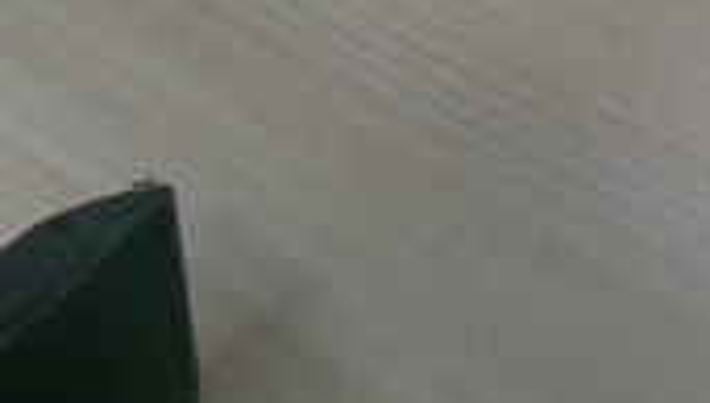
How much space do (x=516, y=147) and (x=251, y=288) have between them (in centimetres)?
3.4

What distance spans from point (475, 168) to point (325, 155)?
0.018 m

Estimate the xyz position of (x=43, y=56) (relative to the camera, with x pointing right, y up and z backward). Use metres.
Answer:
(-0.039, 0.019, -0.125)

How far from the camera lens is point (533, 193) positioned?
104 millimetres

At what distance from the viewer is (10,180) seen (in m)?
0.118

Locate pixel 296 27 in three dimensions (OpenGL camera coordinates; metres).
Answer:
(-0.007, 0.023, -0.120)

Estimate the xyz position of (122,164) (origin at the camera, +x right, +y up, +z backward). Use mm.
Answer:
(-27, 5, -116)

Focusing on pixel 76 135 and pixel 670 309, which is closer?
pixel 670 309

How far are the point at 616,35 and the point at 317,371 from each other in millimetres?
55

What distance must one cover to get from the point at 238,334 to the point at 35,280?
3.6 cm

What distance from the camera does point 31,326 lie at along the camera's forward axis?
67 millimetres

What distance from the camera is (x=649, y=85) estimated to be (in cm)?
10.7

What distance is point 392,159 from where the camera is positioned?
0.359 feet

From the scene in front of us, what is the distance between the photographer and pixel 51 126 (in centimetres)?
12.0

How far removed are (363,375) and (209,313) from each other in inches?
0.75

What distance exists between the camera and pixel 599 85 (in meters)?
0.108

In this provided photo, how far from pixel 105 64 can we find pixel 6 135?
0.014m

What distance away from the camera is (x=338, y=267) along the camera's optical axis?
105 mm

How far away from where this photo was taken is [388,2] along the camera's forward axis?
119 millimetres
